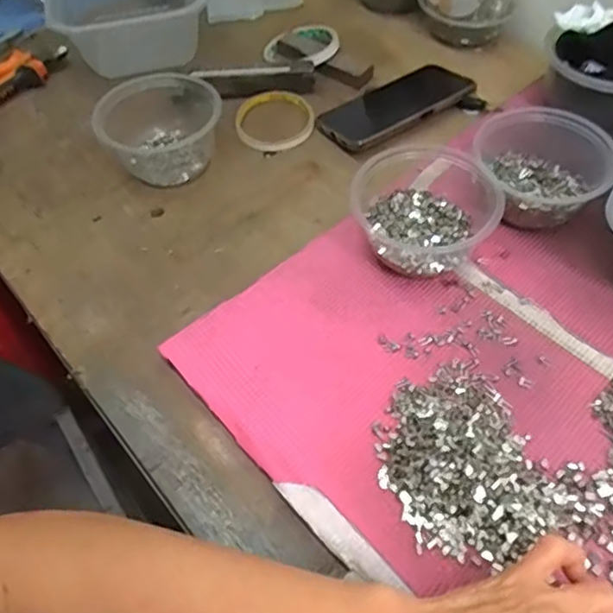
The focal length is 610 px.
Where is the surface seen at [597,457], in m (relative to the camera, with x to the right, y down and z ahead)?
(0.191, 0.099, 0.402)

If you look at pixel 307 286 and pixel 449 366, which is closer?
pixel 449 366

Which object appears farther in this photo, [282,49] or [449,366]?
[282,49]

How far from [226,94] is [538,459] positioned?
1.504 feet

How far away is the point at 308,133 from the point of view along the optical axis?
614 mm

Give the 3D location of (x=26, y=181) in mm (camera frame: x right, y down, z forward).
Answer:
(-261, -117, 574)

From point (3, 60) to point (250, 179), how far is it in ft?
1.057

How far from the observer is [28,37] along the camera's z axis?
71.1 centimetres

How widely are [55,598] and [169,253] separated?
0.949ft

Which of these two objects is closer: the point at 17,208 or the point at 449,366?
the point at 449,366

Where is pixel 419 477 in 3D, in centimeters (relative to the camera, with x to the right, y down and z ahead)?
(7.3, 11.0, 39.7)

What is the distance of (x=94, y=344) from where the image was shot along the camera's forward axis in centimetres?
48.6

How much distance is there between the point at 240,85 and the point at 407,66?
0.189 m

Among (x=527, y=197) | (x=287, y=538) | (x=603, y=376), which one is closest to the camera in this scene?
(x=287, y=538)

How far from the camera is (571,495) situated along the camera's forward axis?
0.387 m

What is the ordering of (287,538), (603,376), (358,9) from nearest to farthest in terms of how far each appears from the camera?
1. (287,538)
2. (603,376)
3. (358,9)

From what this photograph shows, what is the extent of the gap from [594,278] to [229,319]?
295 mm

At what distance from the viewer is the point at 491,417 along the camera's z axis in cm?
41.8

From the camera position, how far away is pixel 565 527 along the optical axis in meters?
0.376

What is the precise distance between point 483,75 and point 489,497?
49.2 centimetres

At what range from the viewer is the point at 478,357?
451 mm

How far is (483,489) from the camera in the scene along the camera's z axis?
15.21 inches

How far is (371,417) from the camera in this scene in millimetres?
427
